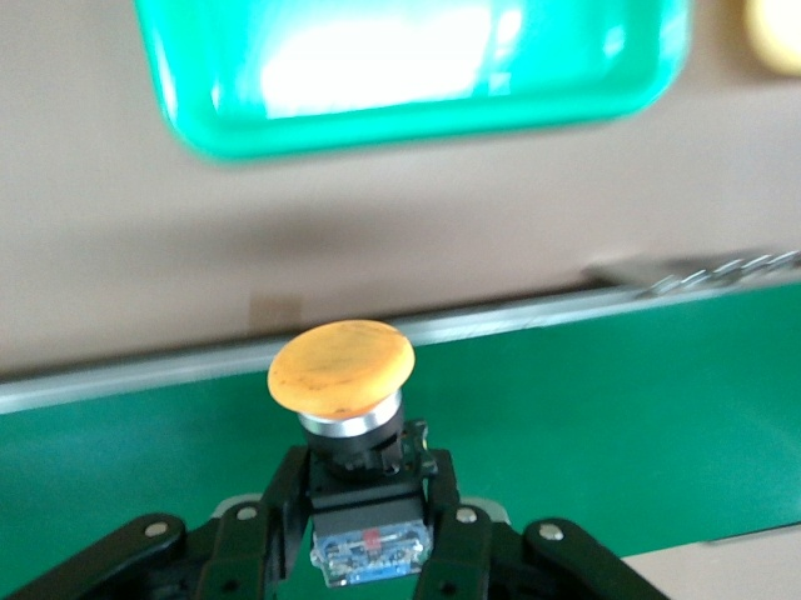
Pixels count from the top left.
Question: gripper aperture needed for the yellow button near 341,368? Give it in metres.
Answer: 0.039

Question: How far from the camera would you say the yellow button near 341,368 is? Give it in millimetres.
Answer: 130

